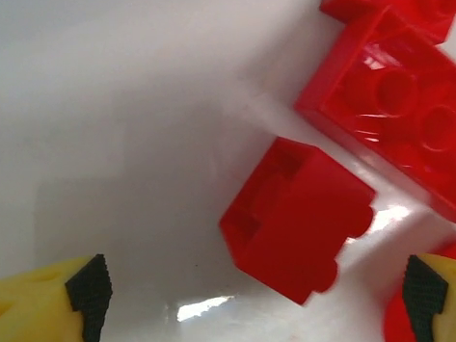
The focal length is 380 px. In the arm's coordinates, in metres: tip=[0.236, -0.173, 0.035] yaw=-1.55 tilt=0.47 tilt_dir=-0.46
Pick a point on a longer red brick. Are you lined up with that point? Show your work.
Longer red brick: pixel (421, 129)
Where the gripper would land: (254, 274)
Offset right in the picture ≈ 0.044 m
Offset up in the picture ≈ 0.035 m
Picture right, in the arm's axes = (cos(yaw), sin(yaw)) = (cos(-1.55), sin(-1.55)) = (0.021, -1.000)
Picture up, in the arm's axes = (-sin(yaw), cos(yaw)) = (1.000, 0.021)
Move = offset right × picture right + offset up × picture up = 0.044 × (0.021, -1.000) + 0.035 × (1.000, 0.021) = (0.036, -0.043) m
Goal = tip + move = (0.236, -0.173) + (0.036, -0.043) = (0.272, -0.216) m
Length of the move = √(0.036² + (-0.043)²) = 0.056 m
Lined up (within 0.02 m)? 0.056 ≥ 0.02, so no
